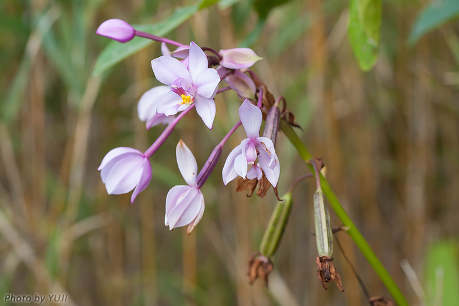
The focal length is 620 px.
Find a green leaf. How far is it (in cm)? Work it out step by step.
Pixel: (139, 42)
Edge pixels: (93, 69), (196, 6)
Apparent size = sqrt((196 - 93)**2 + (69 - 6)**2) = 121 px
Real size ~ 6.0 cm
Depth = focal length * real size / apparent size = 620 * 6.0 / 121 = 30.7 cm
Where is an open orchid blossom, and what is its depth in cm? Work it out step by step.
Pixel: (184, 194)
Edge pixels: (184, 143), (188, 233)
Apparent size = sqrt((188 - 184)**2 + (233 - 143)**2) = 90 px
Real size ~ 3.8 cm
Depth = focal length * real size / apparent size = 620 * 3.8 / 90 = 26.2 cm
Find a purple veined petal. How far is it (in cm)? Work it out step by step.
Pixel: (187, 163)
Edge pixels: (180, 139), (193, 185)
Apparent size = sqrt((193 - 180)**2 + (185 - 139)**2) = 48 px
Real size ~ 2.0 cm
Depth = focal length * real size / apparent size = 620 * 2.0 / 48 = 25.8 cm
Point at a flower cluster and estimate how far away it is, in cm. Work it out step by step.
Pixel: (181, 98)
Edge pixels: (188, 233), (195, 44)
Apparent size = sqrt((195 - 188)**2 + (233 - 44)**2) = 189 px
Real size ~ 7.9 cm
Depth = focal length * real size / apparent size = 620 * 7.9 / 189 = 25.9 cm
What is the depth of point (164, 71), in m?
0.25
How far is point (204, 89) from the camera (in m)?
0.24
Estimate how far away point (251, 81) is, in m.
0.26
